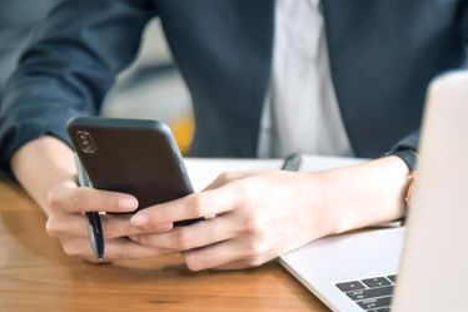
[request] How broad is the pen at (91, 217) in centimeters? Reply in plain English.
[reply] Close to 1.0 cm.
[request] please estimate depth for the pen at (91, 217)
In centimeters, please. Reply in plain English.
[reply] It's roughly 114.2 cm from the lens.
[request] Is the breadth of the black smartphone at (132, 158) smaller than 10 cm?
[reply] yes
